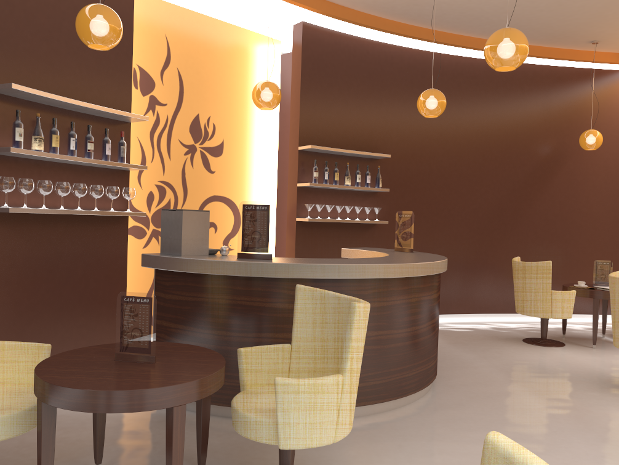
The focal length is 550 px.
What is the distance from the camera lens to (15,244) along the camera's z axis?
4153 millimetres

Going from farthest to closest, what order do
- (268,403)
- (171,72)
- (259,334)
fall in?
1. (171,72)
2. (259,334)
3. (268,403)

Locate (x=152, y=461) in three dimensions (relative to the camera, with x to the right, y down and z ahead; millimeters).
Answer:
(-886, 1294, 3087)

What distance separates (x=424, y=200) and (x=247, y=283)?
4.52 m

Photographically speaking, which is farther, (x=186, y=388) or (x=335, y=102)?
(x=335, y=102)

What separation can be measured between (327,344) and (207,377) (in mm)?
817

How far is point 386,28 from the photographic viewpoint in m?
6.99

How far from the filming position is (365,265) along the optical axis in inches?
149

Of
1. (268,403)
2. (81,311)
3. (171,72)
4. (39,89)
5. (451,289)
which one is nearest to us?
(268,403)

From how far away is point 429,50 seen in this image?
7845 millimetres

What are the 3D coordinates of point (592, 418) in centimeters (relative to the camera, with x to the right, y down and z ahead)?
(209, 137, 403)

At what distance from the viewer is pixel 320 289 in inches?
123

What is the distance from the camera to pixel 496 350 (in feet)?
20.2

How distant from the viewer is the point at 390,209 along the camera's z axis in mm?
7451

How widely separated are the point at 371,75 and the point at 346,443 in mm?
5140

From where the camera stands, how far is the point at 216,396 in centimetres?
378

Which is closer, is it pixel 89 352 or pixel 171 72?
pixel 89 352

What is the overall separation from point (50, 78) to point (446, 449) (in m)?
4.02

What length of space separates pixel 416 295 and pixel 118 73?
3.29 metres

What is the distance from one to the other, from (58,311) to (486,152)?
19.9ft

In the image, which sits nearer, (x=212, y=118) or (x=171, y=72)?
(x=171, y=72)

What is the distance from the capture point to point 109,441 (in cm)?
334

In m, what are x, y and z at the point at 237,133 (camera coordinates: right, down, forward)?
(-0.91, -1.25, 6.93)
